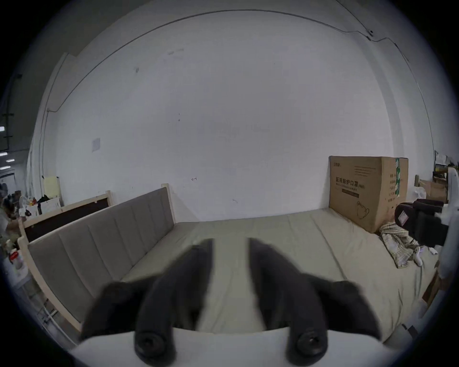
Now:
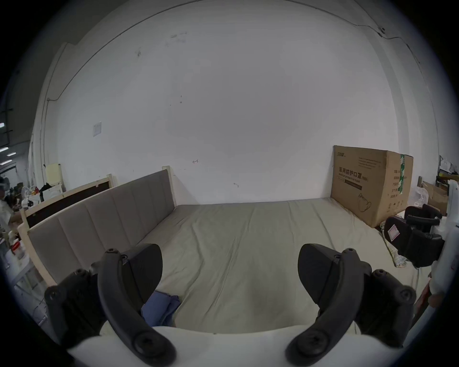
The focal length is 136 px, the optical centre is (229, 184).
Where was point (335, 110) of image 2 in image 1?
[328, 121]
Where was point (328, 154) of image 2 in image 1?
[325, 165]
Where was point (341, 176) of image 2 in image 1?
[338, 186]
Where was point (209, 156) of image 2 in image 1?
[208, 174]
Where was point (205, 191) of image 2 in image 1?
[204, 208]
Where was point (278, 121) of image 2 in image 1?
[273, 137]
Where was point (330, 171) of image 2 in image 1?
[327, 181]
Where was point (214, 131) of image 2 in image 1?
[212, 148]
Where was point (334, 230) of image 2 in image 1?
[334, 240]
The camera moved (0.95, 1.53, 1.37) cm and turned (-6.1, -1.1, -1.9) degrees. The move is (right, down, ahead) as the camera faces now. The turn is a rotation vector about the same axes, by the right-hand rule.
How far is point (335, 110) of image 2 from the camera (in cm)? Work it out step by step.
Match in image 1: (328, 121)
Lens distortion: too large to triangulate
Estimated depth ≈ 87.7 cm
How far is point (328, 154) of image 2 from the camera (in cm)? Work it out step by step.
Match in image 1: (325, 165)
Lens distortion: too large to triangulate
Estimated depth ≈ 100.1 cm
